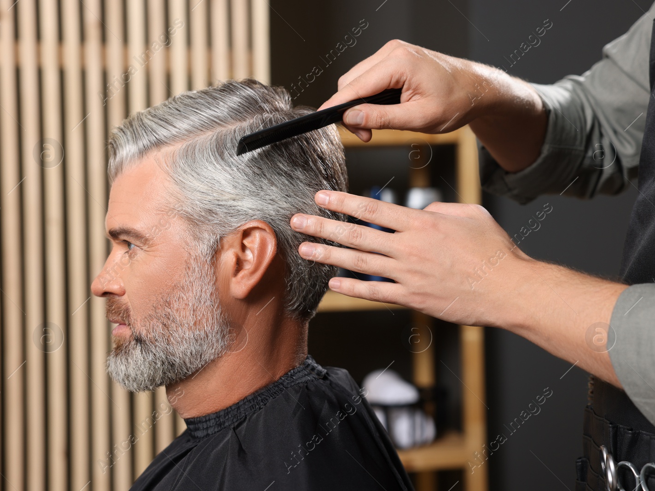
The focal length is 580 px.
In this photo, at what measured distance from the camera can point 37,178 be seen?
2.03 m

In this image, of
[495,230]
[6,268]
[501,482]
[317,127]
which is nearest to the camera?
[495,230]

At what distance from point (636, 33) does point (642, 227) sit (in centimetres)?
50

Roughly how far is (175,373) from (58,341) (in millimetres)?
1184

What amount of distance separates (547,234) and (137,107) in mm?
1675

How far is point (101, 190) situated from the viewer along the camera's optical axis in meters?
2.04

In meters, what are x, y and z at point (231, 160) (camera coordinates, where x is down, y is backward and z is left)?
(-0.16, -1.07, 0.18)

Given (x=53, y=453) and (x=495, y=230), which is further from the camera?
(x=53, y=453)

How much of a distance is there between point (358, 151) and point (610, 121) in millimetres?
1084

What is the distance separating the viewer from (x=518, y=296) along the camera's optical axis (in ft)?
2.48

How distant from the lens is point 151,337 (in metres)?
1.07

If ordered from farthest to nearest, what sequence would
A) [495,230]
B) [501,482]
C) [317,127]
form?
[501,482] → [317,127] → [495,230]

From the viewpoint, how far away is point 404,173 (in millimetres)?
2361

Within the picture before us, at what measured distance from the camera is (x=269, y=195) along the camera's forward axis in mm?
1073

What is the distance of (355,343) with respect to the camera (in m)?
2.42

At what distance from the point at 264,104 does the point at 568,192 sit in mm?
820

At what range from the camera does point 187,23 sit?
2.11 m

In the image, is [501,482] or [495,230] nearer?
[495,230]

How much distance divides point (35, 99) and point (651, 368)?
2040mm

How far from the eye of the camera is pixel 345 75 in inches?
40.4

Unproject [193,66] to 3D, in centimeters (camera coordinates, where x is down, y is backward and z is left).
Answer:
(-65, -208, 48)

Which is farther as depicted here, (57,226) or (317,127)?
(57,226)

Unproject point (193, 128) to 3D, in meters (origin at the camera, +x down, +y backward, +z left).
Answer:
(-0.22, -1.11, 0.26)
